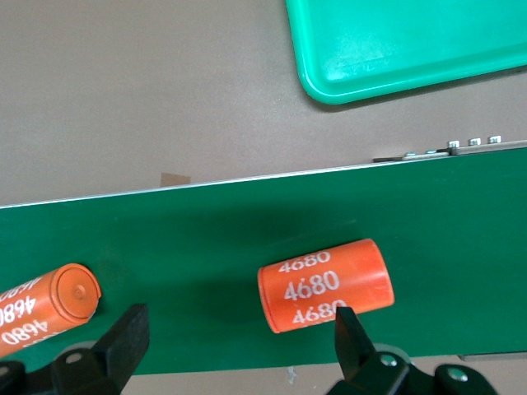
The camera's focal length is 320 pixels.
Question: Quick one: gripper-relative move to the green tray near 361,49, all three components (centimeters)? Answer in JSON. Count right and up and forward as positive.
Answer: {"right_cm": 9.6, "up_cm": 17.7, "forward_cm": 13.6}

Question: Tell me the distance between the camera and the orange cylinder near 55,302. (Unit: centimeters) Answer in JSON.
Answer: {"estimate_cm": 21.6}

Question: My fingers vs the orange cylinder near 55,302: how far apart, left to right (centimeters)? Answer in JSON. Count right as positive.
Answer: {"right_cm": -13.2}

